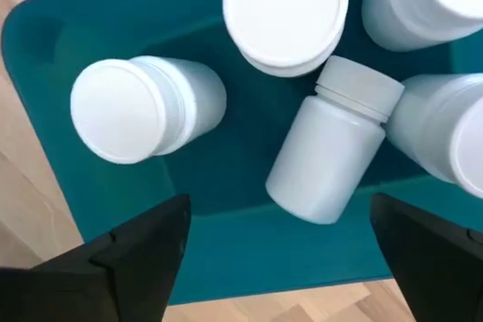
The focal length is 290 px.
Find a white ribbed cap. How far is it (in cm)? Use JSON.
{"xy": [358, 83], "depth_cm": 11.9}
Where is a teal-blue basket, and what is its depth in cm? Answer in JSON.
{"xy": [125, 27], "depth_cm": 15.3}
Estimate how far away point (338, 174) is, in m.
0.125
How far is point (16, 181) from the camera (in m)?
0.201
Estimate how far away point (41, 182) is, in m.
0.198
